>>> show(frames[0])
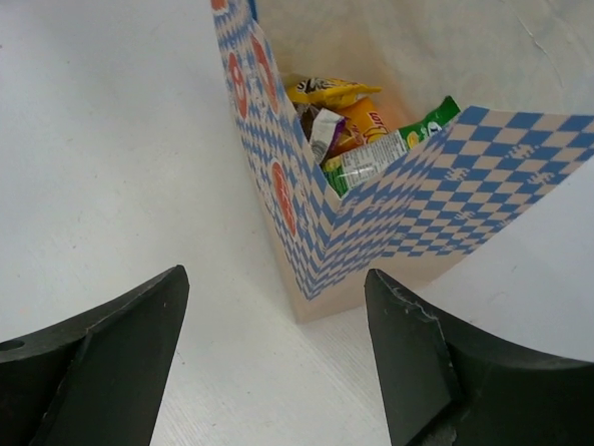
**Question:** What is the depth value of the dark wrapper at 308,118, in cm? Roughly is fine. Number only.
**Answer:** 39

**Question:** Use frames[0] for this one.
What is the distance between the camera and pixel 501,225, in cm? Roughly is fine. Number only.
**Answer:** 27

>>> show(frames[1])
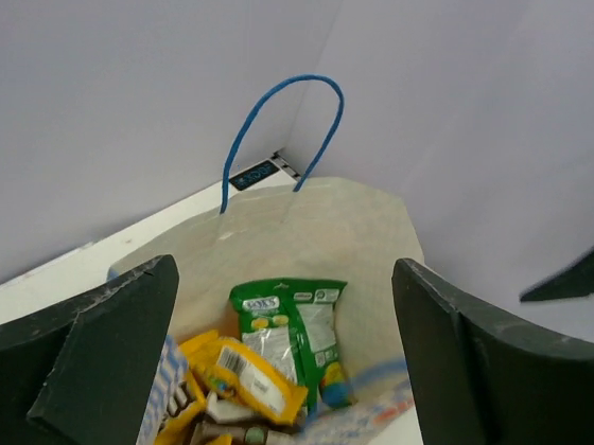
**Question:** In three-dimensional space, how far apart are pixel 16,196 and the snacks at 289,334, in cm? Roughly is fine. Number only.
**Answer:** 32

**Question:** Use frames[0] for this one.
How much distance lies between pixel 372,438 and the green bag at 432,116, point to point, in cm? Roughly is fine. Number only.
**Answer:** 31

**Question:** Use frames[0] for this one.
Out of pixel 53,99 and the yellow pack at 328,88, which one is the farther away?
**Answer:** pixel 53,99

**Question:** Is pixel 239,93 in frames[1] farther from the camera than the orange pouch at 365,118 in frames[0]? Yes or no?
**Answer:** yes

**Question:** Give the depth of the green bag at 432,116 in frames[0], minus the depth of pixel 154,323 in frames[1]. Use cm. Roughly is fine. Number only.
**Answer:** 23

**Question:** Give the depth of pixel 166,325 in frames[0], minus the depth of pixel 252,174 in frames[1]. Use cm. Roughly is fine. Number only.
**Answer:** -64

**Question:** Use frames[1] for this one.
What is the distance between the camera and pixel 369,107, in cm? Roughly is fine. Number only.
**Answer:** 69

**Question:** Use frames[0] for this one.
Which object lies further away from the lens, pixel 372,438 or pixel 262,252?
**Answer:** pixel 262,252

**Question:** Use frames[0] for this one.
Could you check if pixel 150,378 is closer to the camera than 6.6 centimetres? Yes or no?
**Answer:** no

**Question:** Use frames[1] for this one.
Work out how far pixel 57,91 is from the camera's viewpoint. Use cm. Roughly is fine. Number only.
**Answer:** 38

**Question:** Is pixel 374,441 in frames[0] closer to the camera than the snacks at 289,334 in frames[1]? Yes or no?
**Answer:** yes

